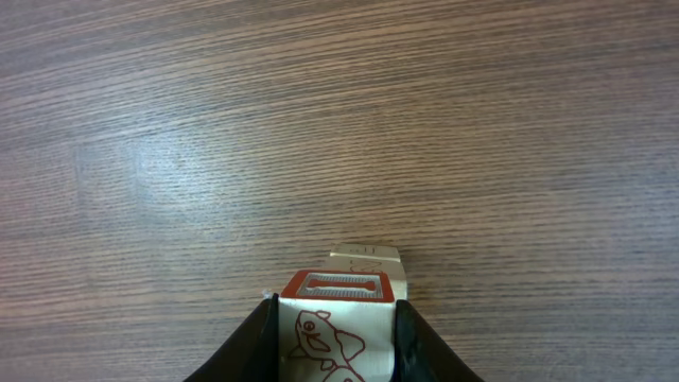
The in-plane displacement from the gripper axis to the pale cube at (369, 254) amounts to 15 millimeters right and 21 millimeters down.
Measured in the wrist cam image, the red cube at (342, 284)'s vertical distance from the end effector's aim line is 6 millimeters up.
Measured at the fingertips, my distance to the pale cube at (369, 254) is 66 millimeters.
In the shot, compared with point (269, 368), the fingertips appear higher.
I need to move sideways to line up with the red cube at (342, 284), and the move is 2 millimeters right.
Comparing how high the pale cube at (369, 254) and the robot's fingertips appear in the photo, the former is higher.
